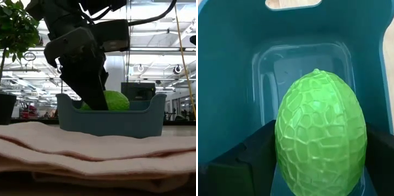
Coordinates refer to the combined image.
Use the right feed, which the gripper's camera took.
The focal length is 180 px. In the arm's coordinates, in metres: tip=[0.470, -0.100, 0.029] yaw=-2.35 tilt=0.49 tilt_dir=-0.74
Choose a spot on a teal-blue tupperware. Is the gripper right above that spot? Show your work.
Teal-blue tupperware: at (217, 81)
Spot straight below the gripper: (322, 130)
Gap right in the image ≈ -0.060 m
Gap up in the image ≈ 0.027 m
Image right, in the arm's axes = (cos(yaw), sin(yaw)) = (cos(-2.35), sin(-2.35)) = (-0.703, -0.711)
Image up, in the arm's axes = (-sin(yaw), cos(yaw)) = (0.711, -0.703)
Move = gap right × image right + gap up × image up = -0.060 × (-0.703, -0.711) + 0.027 × (0.711, -0.703) = (0.061, 0.024) m
Goal = tip + move = (0.470, -0.100) + (0.061, 0.024) = (0.531, -0.076) m
Length of the move = √(0.061² + 0.024²) = 0.066 m
Lined up (within 0.02 m)? 0.066 ≥ 0.02, so no
